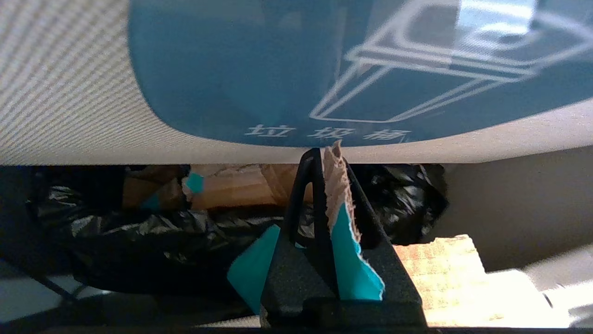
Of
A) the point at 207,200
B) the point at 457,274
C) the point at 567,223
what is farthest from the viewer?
the point at 207,200

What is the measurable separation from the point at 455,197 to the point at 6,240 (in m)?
0.442

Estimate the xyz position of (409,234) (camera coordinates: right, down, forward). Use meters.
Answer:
(0.119, 0.067, 0.318)

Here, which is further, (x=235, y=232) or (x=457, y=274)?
(x=235, y=232)

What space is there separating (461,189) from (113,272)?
0.336 m

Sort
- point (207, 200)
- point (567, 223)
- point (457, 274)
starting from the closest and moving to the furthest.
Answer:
point (457, 274)
point (567, 223)
point (207, 200)

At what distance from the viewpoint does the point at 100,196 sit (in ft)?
0.788

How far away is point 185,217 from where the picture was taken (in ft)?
0.723

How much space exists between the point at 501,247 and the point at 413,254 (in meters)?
0.190

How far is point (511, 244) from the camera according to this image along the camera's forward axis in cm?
24.2

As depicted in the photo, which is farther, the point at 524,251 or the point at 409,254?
the point at 524,251

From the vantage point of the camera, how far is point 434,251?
0.114 meters

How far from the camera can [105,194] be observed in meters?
0.254

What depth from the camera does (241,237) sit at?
0.757 ft

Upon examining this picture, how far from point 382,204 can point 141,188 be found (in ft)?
0.894

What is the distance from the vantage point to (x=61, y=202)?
20.3cm

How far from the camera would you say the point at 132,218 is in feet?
0.684

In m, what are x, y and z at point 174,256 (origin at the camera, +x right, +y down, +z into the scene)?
(-0.095, 0.066, 0.233)

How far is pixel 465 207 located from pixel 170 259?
266mm

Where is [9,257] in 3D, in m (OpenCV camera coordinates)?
(-0.284, 0.085, 0.294)

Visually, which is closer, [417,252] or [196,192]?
[417,252]

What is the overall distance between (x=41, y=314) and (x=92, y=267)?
14.2 centimetres

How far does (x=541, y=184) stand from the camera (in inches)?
8.80
